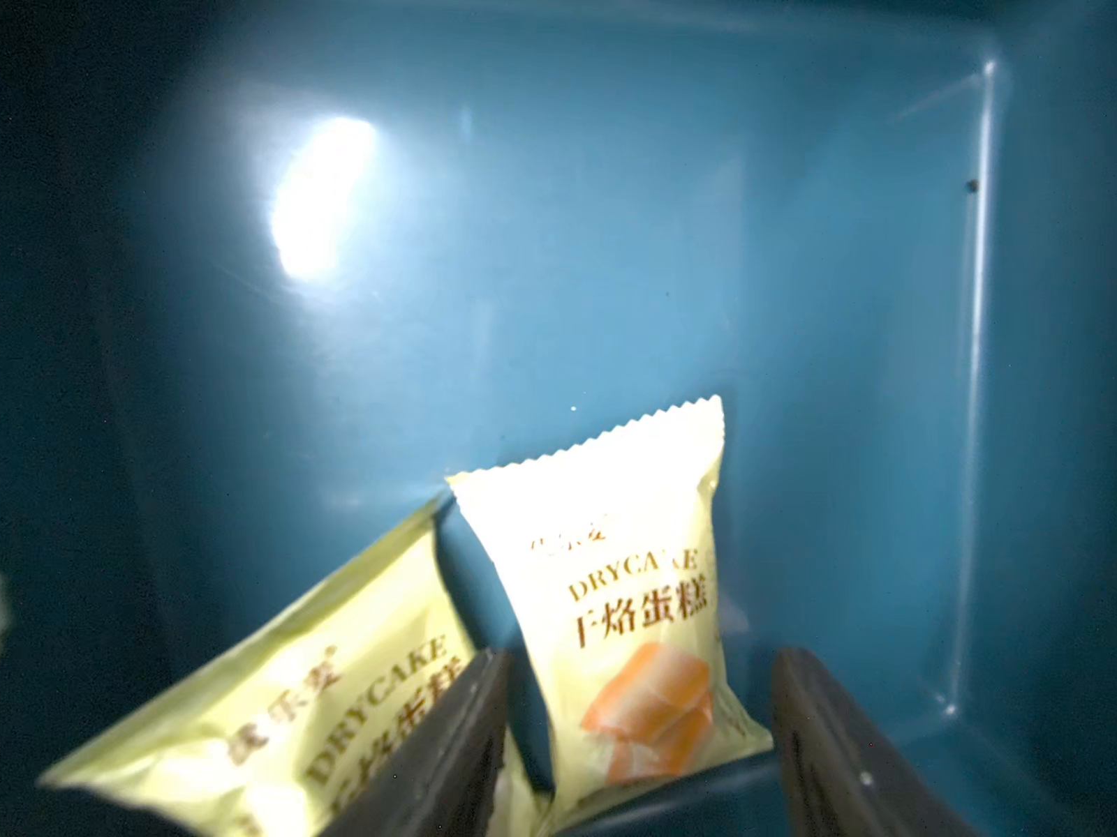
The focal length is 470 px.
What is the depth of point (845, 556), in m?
0.130
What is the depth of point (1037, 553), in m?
0.119
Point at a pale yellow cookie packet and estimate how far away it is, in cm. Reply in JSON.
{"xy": [591, 521], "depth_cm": 9.5}
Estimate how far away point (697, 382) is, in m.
0.113
